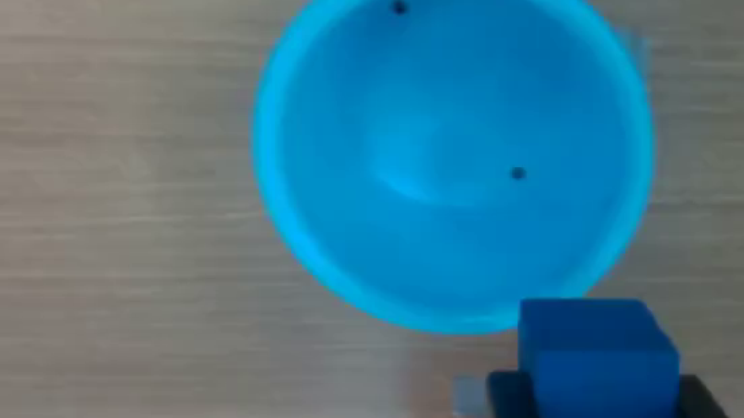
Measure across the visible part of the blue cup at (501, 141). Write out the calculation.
Physical size ~ 9.9 cm
Edges: (252, 141), (651, 141)
Apparent size = 651 - 252 = 399 px
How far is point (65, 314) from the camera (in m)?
0.314
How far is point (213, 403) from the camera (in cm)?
32.1
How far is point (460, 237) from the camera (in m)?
0.258
